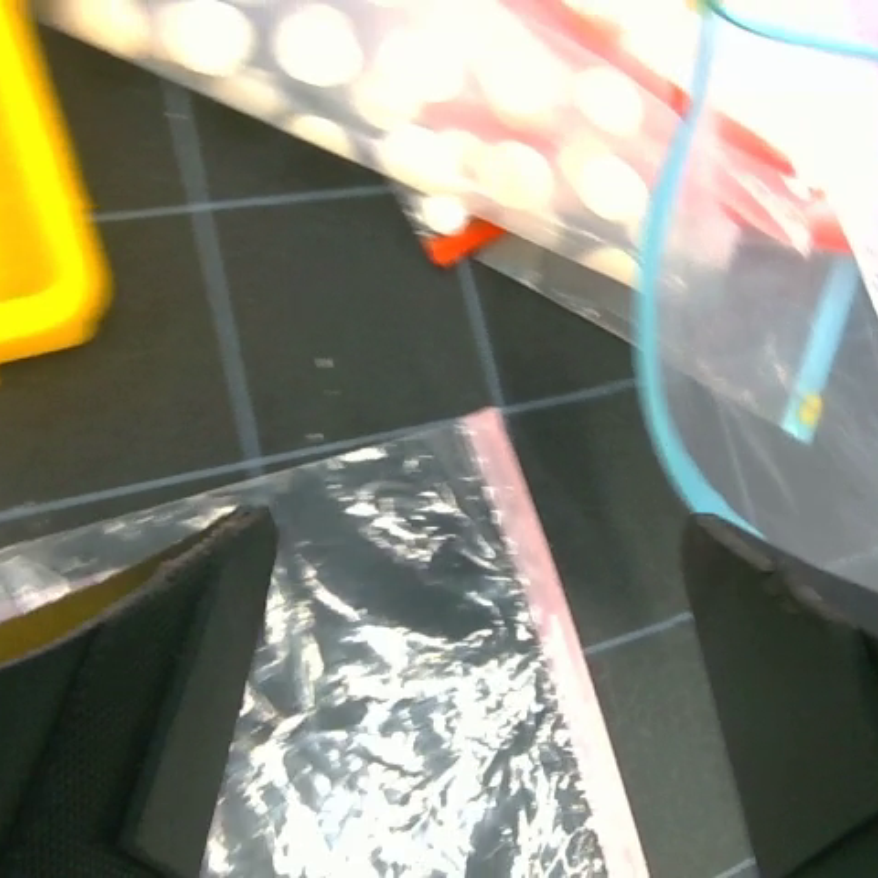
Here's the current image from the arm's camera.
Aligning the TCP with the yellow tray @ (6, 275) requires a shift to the left.
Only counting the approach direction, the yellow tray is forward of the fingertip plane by fourteen centimetres.
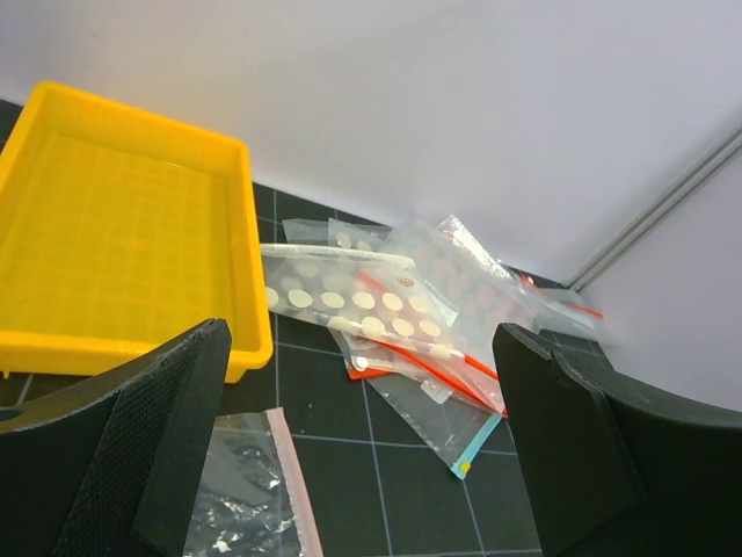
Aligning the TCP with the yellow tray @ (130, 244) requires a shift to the left.
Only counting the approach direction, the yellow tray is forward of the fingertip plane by twenty-seven centimetres.
